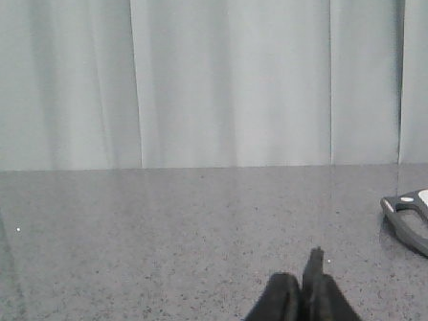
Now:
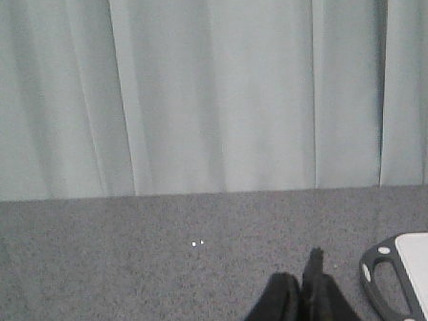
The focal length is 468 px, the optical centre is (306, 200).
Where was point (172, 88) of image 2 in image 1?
[185, 55]
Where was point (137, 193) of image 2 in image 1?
[145, 168]
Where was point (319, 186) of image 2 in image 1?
[335, 164]
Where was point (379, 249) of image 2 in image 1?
[402, 198]
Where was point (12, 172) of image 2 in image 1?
[19, 145]
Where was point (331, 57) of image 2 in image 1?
[347, 22]
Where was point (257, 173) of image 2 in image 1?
[270, 149]
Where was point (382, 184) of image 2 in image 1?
[401, 162]
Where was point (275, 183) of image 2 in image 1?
[288, 160]
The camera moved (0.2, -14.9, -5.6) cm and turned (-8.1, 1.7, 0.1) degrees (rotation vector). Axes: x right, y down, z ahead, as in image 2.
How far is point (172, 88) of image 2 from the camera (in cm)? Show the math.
Match in image 1: (185, 55)
Lens distortion: small
With the camera's turn undone = (185, 55) rotated by (8.1, -1.7, -0.1) degrees = (162, -23)
Disparity in y = -23 - 88 = -111 px
Pixels from centre = -23 - 200 = -223 px
Depth = (focal length * move down - pixels from centre * move ahead) / disparity = (468 * (-14.9) - (-223) * (-5.6)) / (-111) = (-6973.2 - 1248.8) / (-111) = -8222 / (-111) = 74.1 cm
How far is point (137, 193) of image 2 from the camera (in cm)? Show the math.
Match in image 1: (145, 168)
Lens distortion: small
With the camera's turn undone = (145, 168) rotated by (8.1, -1.7, -0.1) degrees = (126, 100)
Disparity in y = 100 - 193 = -93 px
Pixels from centre = 100 - 200 = -100 px
Depth = (focal length * move down - pixels from centre * move ahead) / disparity = (468 * (-14.9) - (-100) * (-5.6)) / (-93) = (-6973.2 - 560) / (-93) = -7533.2 / (-93) = 81.0 cm
